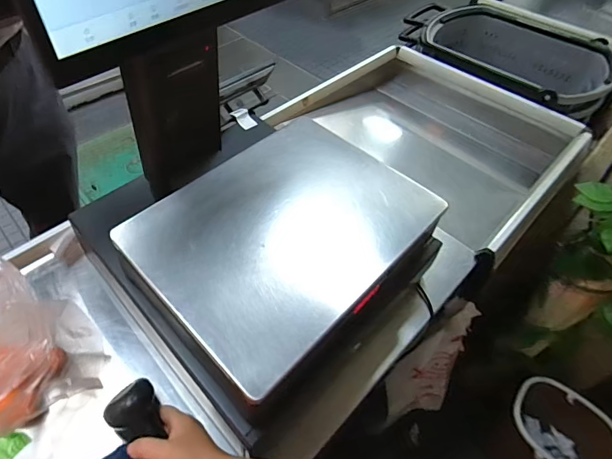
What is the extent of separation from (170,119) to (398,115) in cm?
87.4

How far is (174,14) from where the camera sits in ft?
1.251

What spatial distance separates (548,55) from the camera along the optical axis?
1269mm

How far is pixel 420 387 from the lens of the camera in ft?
3.818

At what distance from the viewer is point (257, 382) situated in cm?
42.5

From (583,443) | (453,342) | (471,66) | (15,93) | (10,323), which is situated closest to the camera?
(10,323)

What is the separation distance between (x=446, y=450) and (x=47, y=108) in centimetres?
145.5

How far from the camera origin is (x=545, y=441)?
1.359 m

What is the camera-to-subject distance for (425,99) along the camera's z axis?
127.7 centimetres

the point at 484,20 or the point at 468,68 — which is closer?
the point at 468,68

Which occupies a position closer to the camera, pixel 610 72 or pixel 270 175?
pixel 270 175

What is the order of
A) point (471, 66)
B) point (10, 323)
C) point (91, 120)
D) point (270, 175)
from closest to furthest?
point (10, 323) < point (270, 175) < point (471, 66) < point (91, 120)

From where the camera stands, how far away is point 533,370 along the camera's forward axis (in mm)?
1399

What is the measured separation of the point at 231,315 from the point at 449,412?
1152mm

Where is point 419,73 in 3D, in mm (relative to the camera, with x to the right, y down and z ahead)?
(331, -476, 1240)

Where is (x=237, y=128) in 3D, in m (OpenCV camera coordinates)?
(-0.141, -0.205, 0.795)

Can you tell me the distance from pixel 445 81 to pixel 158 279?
1048 mm

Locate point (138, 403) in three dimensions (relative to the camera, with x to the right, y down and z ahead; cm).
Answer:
(-20.7, 20.7, 50.4)

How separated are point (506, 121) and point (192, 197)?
93.9 centimetres

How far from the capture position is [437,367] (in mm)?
1103

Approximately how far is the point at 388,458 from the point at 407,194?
1.102 metres

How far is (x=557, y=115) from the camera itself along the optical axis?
1.042 meters
